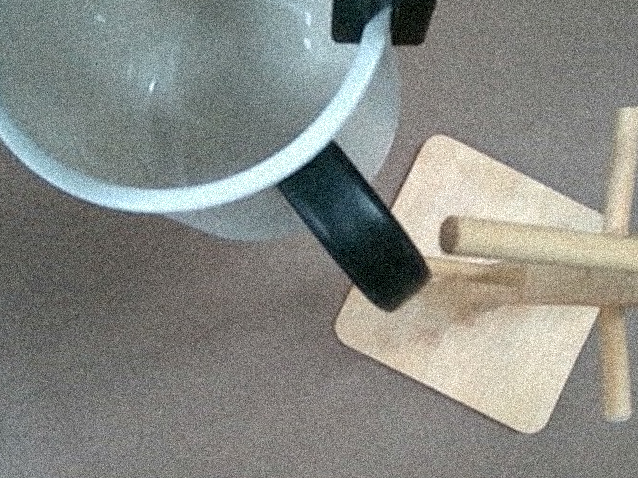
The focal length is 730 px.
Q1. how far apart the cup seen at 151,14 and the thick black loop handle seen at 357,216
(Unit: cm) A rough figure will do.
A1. Approximately 11 cm.

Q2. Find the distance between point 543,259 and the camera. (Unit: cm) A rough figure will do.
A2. 21 cm or so.

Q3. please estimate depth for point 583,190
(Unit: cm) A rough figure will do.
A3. 52 cm.

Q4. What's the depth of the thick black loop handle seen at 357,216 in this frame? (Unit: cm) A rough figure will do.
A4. The depth is 16 cm.

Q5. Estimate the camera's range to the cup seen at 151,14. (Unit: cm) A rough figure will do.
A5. Approximately 22 cm.

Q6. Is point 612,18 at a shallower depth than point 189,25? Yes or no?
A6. no

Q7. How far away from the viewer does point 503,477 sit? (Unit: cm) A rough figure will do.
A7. The depth is 50 cm.

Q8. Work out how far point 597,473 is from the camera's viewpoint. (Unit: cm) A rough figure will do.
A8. 50 cm from the camera.

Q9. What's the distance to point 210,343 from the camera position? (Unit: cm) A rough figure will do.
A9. The camera is 50 cm from point 210,343.

